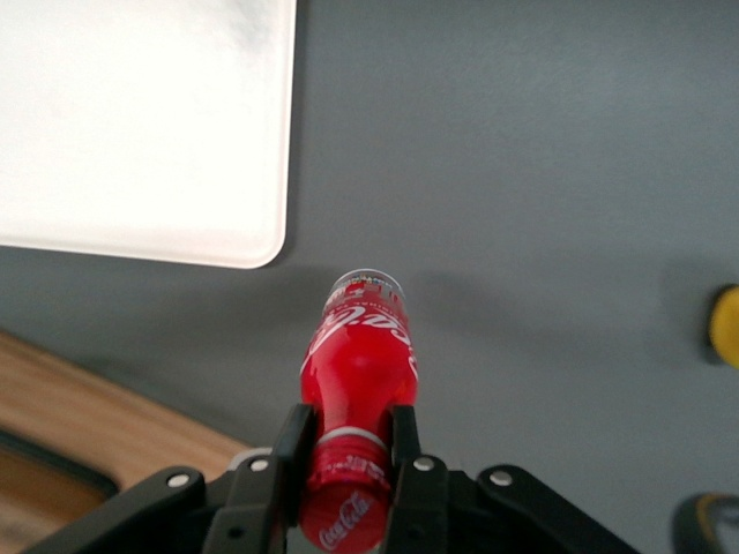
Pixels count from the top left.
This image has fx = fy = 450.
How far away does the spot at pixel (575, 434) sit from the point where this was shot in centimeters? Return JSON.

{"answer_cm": 45.4}

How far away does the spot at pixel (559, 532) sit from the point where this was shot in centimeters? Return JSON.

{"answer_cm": 8.3}

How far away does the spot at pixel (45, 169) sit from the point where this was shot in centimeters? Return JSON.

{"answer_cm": 36.6}

